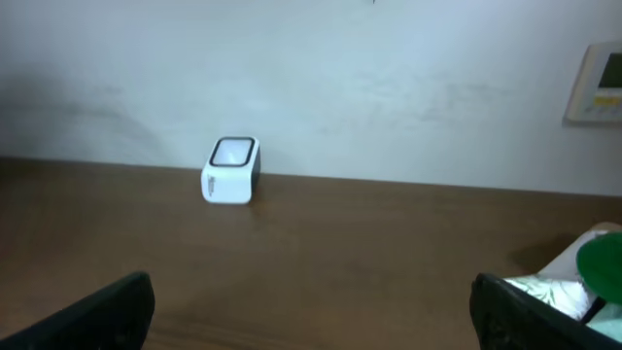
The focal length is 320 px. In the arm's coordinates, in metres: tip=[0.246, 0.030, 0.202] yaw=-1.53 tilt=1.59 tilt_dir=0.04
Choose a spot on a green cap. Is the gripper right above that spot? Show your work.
Green cap: at (604, 264)
Spot straight below the gripper: below the image
Gap right in the image ≈ 0.298 m
Gap up in the image ≈ 0.182 m
Image right, in the arm's axes = (cos(yaw), sin(yaw)) = (cos(-1.53), sin(-1.53)) = (0.041, -0.999)
Image up, in the arm's axes = (-sin(yaw), cos(yaw)) = (0.999, 0.041)
Move = gap right * image right + gap up * image up = 0.298 * (0.041, -0.999) + 0.182 * (0.999, 0.041) = (0.194, -0.290) m
Goal = tip + move = (0.246, 0.030) + (0.194, -0.290) = (0.440, -0.260) m
Length of the move = sqrt(0.194^2 + (-0.290)^2) = 0.349 m
Lined up (within 0.02 m)? 0.349 >= 0.02, so no
